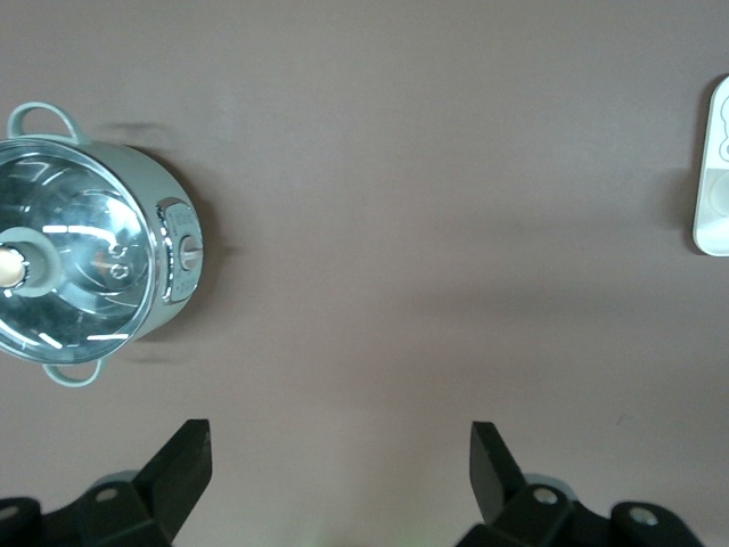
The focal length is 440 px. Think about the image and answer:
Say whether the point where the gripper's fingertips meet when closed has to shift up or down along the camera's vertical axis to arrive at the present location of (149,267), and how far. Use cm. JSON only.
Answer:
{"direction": "up", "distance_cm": 7.4}

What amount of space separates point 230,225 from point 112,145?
0.528 ft

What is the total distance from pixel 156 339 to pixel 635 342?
660 millimetres

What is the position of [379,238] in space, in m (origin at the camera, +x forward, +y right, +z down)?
(0.578, 0.015, -0.052)

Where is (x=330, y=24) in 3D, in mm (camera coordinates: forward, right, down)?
(527, -45, -305)

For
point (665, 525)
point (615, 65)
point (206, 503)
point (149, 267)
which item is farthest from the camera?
point (206, 503)

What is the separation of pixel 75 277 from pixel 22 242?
106 millimetres

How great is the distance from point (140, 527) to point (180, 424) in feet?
2.04

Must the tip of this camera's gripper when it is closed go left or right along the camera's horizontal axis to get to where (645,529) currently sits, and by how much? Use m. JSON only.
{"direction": "right", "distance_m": 0.068}

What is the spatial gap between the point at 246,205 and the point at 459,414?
1.345 ft

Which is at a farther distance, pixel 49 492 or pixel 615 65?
pixel 49 492

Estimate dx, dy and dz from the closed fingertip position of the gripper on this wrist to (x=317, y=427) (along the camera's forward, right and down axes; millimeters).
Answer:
(473, -63, 154)

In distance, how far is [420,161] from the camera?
55.6 cm

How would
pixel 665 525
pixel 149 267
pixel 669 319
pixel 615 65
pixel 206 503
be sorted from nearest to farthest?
pixel 665 525, pixel 149 267, pixel 615 65, pixel 669 319, pixel 206 503

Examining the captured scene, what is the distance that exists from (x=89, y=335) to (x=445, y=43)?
0.54 metres

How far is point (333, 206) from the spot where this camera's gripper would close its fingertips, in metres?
0.44

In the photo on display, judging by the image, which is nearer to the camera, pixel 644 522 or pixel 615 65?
pixel 644 522

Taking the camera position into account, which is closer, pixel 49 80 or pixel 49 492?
pixel 49 80

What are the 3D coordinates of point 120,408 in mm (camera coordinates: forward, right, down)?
(641, -363, 191)

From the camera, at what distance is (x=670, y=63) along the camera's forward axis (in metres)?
0.52

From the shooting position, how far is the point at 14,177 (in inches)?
17.97

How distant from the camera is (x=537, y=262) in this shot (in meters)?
0.58

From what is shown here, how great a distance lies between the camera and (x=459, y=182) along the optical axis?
560 mm

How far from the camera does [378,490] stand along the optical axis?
654 mm

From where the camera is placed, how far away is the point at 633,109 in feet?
1.76

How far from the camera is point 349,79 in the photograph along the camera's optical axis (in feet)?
1.77

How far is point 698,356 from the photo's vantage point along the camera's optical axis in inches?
23.50
